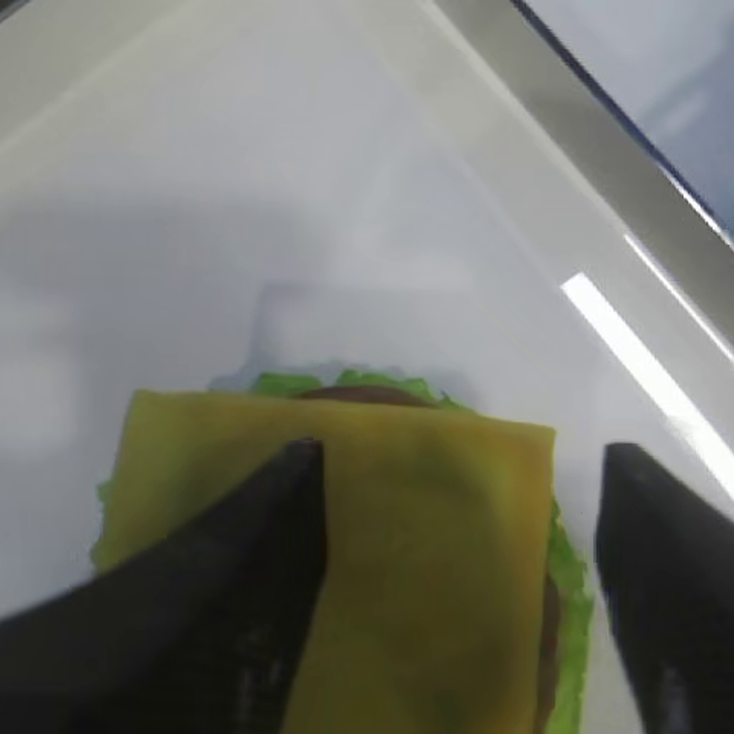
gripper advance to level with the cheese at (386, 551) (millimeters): 11
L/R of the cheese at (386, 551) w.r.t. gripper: left
